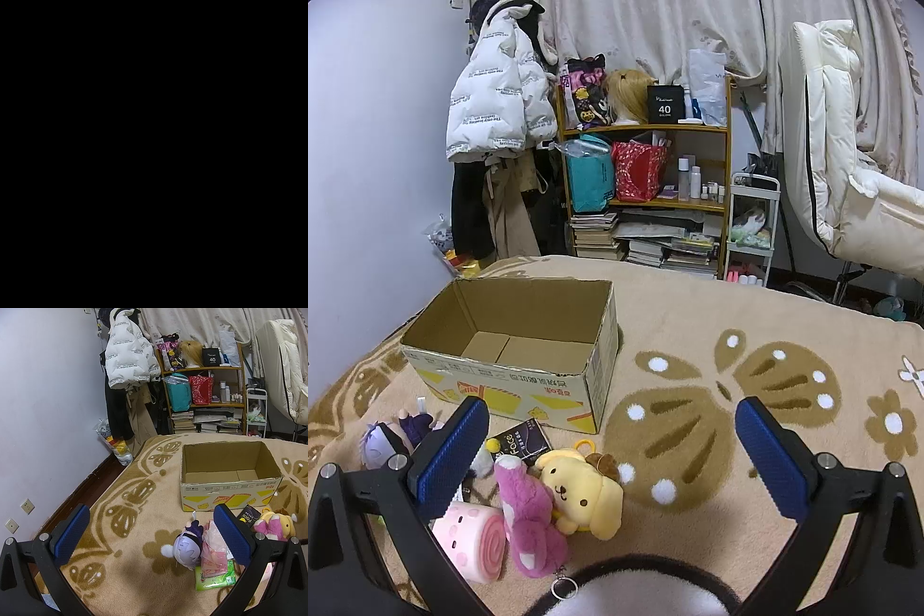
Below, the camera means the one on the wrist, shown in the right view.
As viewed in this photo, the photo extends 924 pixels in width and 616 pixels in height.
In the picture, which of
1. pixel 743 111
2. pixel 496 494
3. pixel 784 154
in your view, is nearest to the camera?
pixel 496 494

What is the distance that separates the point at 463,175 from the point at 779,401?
1.280m

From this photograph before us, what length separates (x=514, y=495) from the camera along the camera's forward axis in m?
0.183

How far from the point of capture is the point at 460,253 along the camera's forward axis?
1166 millimetres

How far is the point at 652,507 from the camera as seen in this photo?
9.14 inches

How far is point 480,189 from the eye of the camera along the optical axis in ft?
3.464

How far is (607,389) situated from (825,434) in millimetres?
281

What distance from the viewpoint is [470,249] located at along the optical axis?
116.8 centimetres

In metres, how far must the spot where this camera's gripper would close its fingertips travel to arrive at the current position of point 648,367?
0.263

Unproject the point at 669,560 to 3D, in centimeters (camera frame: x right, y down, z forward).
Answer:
(4.8, 22.3, 18.4)

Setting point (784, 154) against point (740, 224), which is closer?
point (784, 154)

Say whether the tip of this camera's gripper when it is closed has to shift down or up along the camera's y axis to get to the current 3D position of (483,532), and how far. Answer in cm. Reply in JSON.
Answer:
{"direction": "down", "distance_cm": 14.6}

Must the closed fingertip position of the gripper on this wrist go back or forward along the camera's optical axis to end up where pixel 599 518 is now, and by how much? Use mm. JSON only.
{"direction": "forward", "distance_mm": 68}

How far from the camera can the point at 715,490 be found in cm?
23.9

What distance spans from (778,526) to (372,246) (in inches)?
57.43

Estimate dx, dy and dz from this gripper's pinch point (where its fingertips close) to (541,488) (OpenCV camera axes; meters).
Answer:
(-0.062, 0.111, 0.077)

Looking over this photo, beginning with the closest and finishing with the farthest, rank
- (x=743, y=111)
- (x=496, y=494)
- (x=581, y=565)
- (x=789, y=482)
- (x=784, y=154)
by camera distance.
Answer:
1. (x=789, y=482)
2. (x=581, y=565)
3. (x=496, y=494)
4. (x=784, y=154)
5. (x=743, y=111)

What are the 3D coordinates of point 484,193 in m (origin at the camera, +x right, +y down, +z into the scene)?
(-0.554, -0.484, 1.079)

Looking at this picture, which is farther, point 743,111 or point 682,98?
point 743,111

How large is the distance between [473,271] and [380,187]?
60.9cm

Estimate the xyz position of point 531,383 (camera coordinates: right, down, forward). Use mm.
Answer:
(-78, 70, 257)

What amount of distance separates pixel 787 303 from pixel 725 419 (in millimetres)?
316

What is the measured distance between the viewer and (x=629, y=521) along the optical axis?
0.724 ft

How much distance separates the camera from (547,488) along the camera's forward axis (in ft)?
0.712

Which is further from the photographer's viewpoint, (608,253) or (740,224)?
(608,253)

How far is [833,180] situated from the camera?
1.767ft

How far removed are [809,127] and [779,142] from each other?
1.580ft
